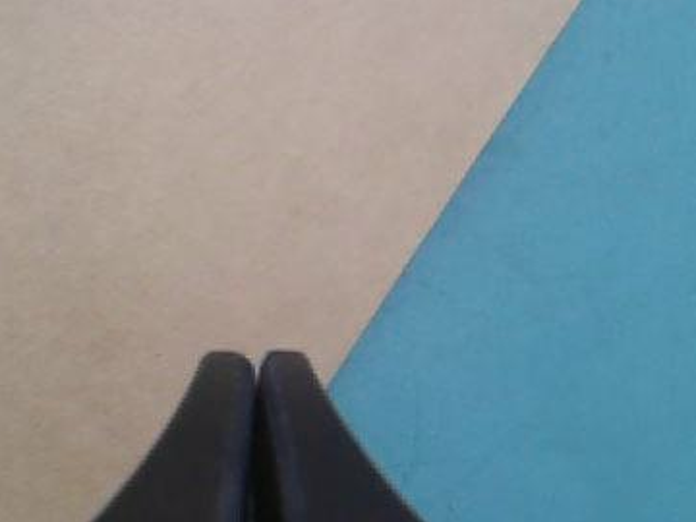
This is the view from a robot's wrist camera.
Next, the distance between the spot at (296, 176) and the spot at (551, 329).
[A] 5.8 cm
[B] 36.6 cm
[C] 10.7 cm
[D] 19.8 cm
C
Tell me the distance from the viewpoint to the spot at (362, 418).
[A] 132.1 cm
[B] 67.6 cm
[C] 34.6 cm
C
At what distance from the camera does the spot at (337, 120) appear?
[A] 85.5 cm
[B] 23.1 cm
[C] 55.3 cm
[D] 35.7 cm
D
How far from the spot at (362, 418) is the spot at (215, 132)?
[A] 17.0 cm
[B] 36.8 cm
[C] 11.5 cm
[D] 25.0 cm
C
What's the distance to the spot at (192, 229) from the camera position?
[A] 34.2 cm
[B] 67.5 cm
A
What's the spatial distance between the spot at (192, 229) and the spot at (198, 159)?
2.6 cm
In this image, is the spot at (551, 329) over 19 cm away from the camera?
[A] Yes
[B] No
A
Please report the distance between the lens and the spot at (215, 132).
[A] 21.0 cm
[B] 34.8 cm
B
